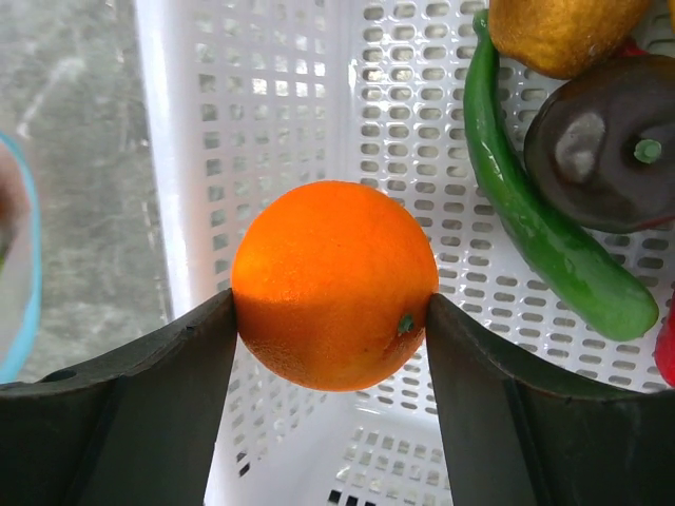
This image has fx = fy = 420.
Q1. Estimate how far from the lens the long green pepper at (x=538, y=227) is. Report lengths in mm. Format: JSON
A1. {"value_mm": 182}

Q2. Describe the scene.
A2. A gripper with two black fingers holds an orange over a white perforated plastic basket. In the basket are a long green pepper, a dark round fruit, a yellow-brown fruit and some red items at the edge. The basket sits on a mottled grey surface.

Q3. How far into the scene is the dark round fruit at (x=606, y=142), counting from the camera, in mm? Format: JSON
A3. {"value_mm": 138}

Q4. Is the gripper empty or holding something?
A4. Holding something

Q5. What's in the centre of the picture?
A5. An orange

